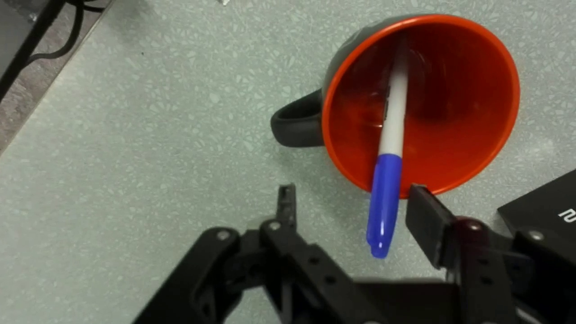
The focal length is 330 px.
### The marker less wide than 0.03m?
yes

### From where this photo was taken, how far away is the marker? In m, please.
0.16m

